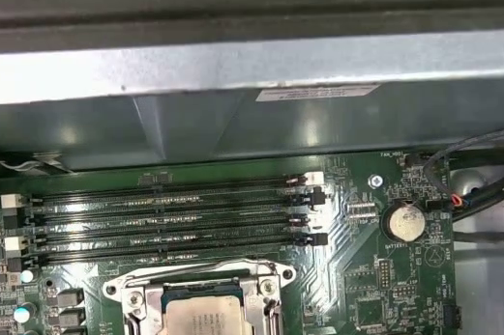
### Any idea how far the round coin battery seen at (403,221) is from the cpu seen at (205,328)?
12.1 cm

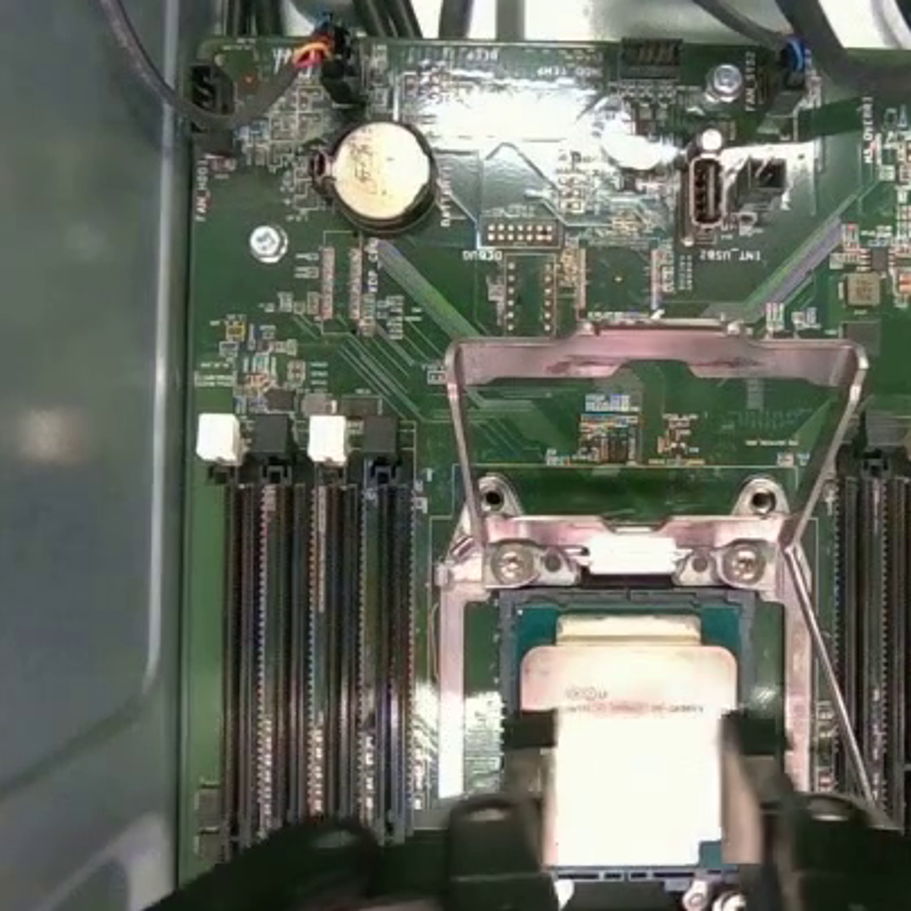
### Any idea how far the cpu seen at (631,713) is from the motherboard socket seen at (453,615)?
4.1 cm

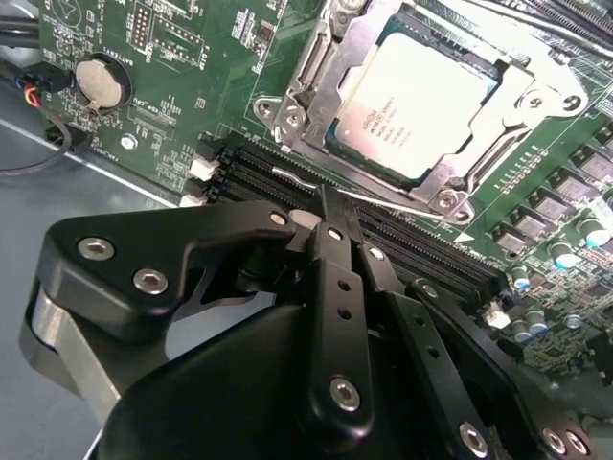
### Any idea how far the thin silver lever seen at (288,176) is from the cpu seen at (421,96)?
6.5 cm

